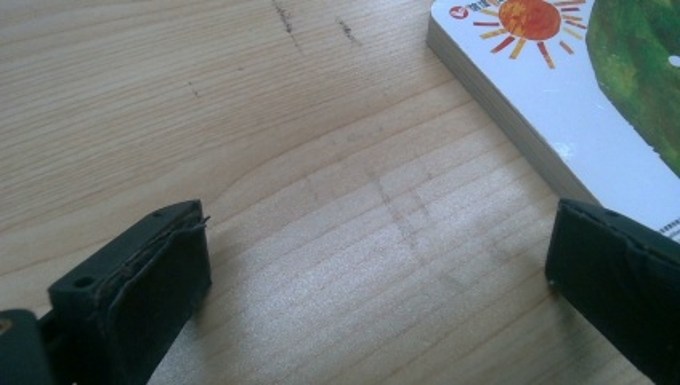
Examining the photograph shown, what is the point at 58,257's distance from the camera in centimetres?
10.2

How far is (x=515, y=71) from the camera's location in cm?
11.4

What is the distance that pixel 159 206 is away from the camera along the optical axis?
0.354 feet

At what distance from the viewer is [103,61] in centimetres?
13.4

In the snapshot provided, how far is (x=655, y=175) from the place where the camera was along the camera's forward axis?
97 millimetres

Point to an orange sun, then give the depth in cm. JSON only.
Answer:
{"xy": [530, 18], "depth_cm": 12.5}

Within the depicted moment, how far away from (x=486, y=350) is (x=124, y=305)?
83 mm

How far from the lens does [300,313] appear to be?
9.3cm

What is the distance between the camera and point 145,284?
63 millimetres

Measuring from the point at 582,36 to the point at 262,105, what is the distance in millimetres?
115

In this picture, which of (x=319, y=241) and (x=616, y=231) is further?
(x=319, y=241)

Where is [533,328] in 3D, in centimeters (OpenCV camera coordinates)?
(5.1, 3.6, 9.1)

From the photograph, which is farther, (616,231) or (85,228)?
(85,228)

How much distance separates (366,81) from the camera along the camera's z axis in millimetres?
128

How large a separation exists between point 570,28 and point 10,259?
0.20 m

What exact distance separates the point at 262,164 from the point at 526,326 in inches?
3.53

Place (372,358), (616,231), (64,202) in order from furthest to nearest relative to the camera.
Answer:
(64,202) → (372,358) → (616,231)

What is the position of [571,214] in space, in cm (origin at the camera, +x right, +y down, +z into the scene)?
(4.8, 0.4, 7.2)
